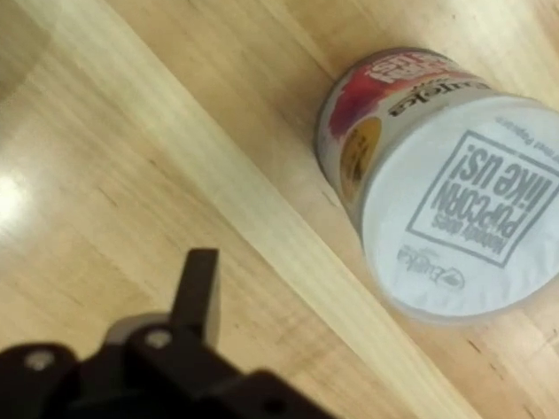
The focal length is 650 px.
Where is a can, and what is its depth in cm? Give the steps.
Location: (466, 172)
Edges: (393, 303), (497, 90)
Span in pixels = √((497 - 393)² + (303 - 90)²) = 237 px
Actual span ≈ 7.4 cm
Distance from the camera = focal length · actual span / span in pixels = 650 · 7.4 / 237 = 20.3 cm
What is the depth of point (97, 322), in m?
0.308
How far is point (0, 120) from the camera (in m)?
0.266
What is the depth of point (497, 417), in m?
0.361
